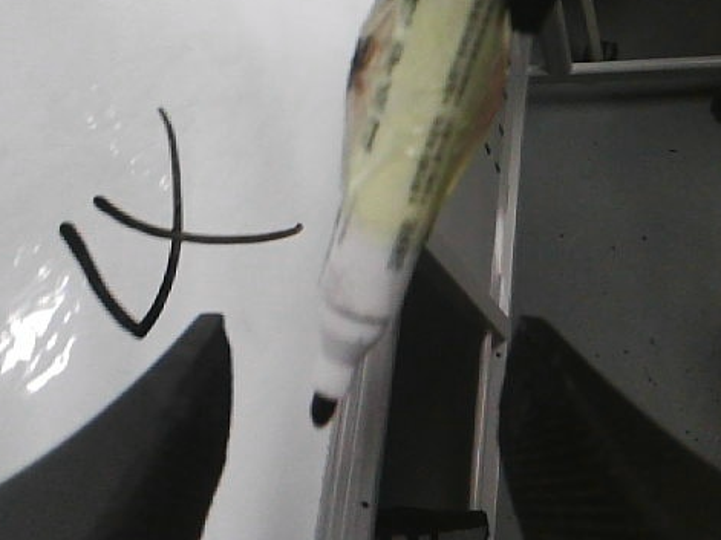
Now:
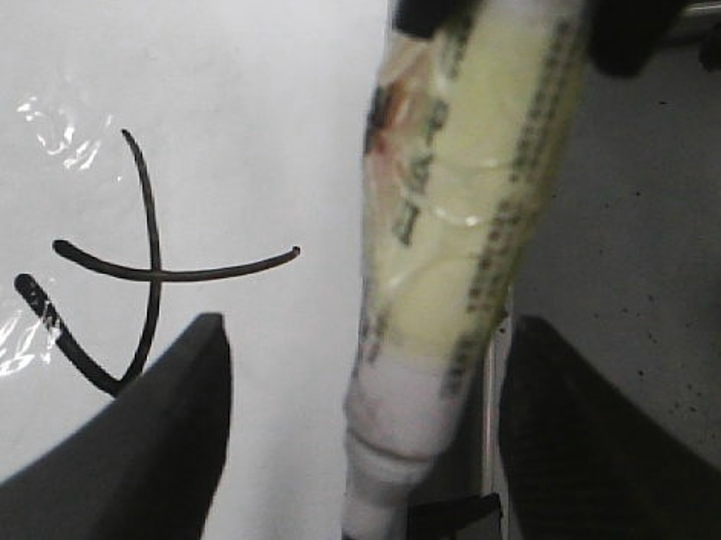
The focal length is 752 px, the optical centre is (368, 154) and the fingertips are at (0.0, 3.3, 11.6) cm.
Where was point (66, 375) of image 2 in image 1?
[95, 312]
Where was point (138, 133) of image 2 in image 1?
[172, 112]
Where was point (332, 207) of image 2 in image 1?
[333, 192]
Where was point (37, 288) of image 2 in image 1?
[77, 235]
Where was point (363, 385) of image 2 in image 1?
[332, 261]
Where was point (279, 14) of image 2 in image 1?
[301, 20]
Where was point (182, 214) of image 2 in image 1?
[204, 184]
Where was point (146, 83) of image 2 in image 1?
[181, 70]
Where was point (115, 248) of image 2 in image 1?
[145, 208]
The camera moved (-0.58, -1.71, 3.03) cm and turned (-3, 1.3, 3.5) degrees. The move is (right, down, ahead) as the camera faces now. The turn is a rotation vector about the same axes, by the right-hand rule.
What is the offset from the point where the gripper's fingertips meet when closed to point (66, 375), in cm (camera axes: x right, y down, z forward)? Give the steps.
Same point in image 1: (95, 312)
Lens distortion: small
Corrected for the turn = (95, 312) rotated by (3, -1.3, -3.5) degrees = (87, 289)
Disparity in y = 289 - 375 = -86 px
Pixels from centre = 289 - 154 = 135 px
Depth = (focal length · move down - pixels from centre · move ahead) / disparity = (752 · (-1.71) - 135 · 3.03) / (-86) = (-1285.92 - 409.05) / (-86) = -1694.97 / (-86) = 19.7 cm
Right of the camera = (x - centre x) · depth / focal length = (66 - 368) · 19.7 / 752 = -7.9 cm
Down from the camera = (y - centre y) · depth / focal length = (375 - 154) · 19.7 / 752 = 5.8 cm
Offset = (right, down, depth) - fingertips = (-7.9, 5.8, 19.7) - (0.0, 3.3, 11.6) = (-7.9, 2.5, 8.1) cm
If I closed now, would that point be between the fingertips? no
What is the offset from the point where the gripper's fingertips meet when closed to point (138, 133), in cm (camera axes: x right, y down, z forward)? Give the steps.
Same point in image 1: (172, 112)
Lens distortion: small
Corrected for the turn = (172, 112) rotated by (3, -1.3, -3.5) degrees = (149, 85)
Disparity in y = 85 - 133 = -48 px
Pixels from centre = 85 - 154 = -69 px
Depth = (focal length · move down - pixels from centre · move ahead) / disparity = (752 · (-1.71) - (-69) · 3.03) / (-48) = (-1285.92 - (-209.07)) / (-48) = -1076.85 / (-48) = 22.4 cm
Right of the camera = (x - centre x) · depth / focal length = (138 - 368) · 22.4 / 752 = -6.9 cm
Down from the camera = (y - centre y) · depth / focal length = (133 - 154) · 22.4 / 752 = -0.6 cm
Offset = (right, down, depth) - fingertips = (-6.9, -0.6, 22.4) - (0.0, 3.3, 11.6) = (-6.9, -3.9, 10.8) cm
If I closed now, would that point be between the fingertips? no
